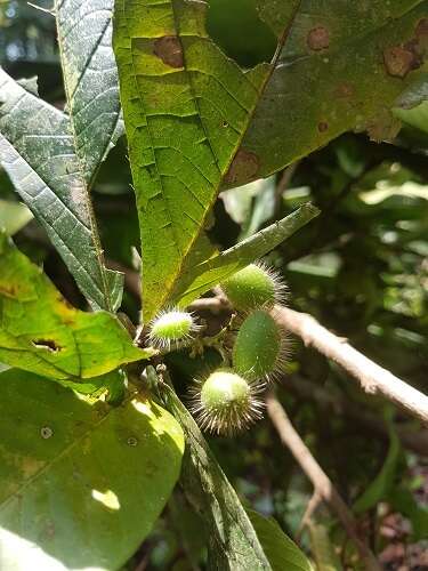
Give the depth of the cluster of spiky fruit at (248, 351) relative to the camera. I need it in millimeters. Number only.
357

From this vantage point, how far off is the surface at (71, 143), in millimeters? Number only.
381

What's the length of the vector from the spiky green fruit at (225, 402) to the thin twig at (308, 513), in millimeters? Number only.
161

